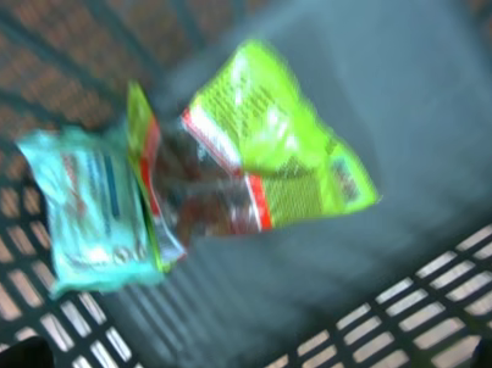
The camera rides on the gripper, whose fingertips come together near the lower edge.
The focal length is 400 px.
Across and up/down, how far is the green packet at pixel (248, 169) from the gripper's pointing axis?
Shift 5mm left and 21mm down.
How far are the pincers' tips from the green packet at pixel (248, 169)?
About 204mm straight-line.
